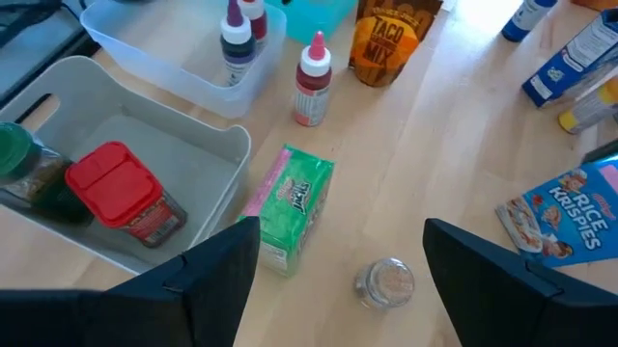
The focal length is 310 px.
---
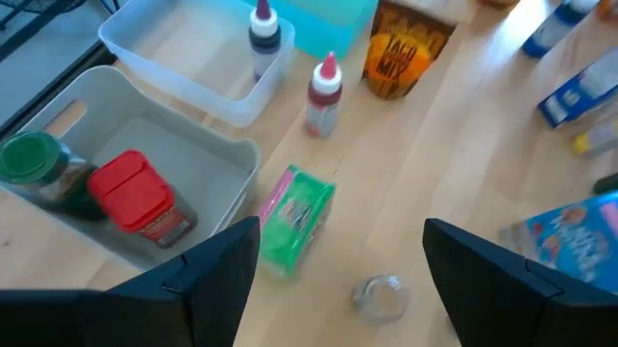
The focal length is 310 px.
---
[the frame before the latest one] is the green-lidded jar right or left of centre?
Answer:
left
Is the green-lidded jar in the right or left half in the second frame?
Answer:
left
